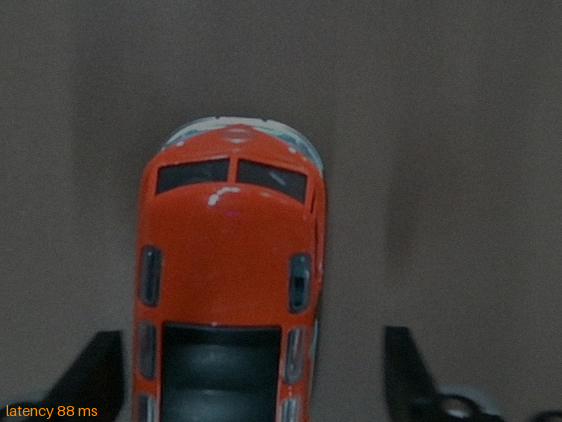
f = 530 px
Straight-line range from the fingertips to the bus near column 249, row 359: 44 millimetres.
